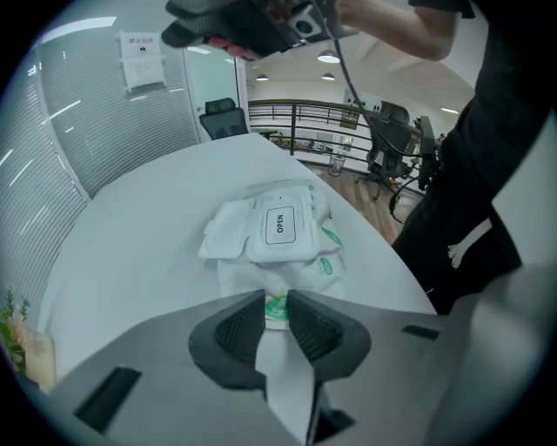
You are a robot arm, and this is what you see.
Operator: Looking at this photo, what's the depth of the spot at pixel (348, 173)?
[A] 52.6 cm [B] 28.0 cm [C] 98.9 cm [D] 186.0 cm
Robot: [D]
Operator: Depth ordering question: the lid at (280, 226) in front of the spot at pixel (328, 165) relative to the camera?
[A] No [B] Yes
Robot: [B]
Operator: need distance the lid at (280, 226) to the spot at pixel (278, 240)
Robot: 1.6 cm
